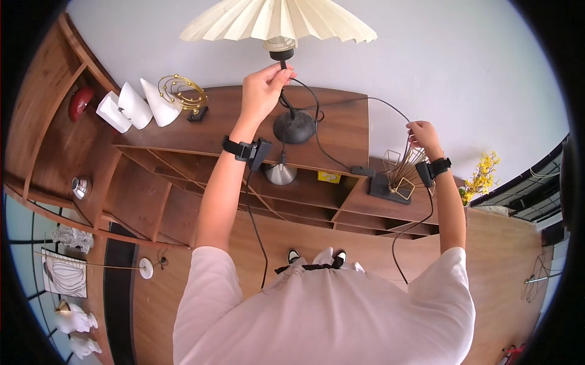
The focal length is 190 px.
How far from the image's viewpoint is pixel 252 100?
30.7 cm

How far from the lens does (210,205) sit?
12.62 inches

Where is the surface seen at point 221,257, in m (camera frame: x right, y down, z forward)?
(-0.119, 0.128, 0.296)

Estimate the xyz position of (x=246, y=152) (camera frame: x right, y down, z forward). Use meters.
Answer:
(-0.082, -0.060, 0.345)

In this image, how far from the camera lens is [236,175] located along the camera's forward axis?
1.144 ft

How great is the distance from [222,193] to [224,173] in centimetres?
3.7

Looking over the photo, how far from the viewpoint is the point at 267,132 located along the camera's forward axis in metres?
0.48

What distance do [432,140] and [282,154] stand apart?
395 millimetres

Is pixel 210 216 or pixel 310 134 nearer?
pixel 210 216

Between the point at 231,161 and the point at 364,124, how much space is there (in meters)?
0.37

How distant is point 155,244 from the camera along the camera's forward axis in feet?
5.27

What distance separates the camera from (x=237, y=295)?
29.6cm

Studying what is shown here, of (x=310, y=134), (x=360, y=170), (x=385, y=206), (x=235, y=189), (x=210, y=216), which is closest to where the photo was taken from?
(x=210, y=216)

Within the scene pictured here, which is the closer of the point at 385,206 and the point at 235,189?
the point at 235,189

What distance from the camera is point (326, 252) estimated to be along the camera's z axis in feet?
1.92

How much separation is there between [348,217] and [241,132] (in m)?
1.09

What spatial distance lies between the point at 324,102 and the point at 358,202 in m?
0.46

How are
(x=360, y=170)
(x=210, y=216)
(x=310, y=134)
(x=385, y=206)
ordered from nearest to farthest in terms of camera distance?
(x=210, y=216), (x=360, y=170), (x=310, y=134), (x=385, y=206)

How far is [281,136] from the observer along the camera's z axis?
18.73 inches

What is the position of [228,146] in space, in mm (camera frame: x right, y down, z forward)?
(-116, -72, 337)

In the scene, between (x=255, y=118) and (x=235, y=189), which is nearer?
(x=255, y=118)

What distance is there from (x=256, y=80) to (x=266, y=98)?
0.04 meters

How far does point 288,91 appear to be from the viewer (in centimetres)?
57.1
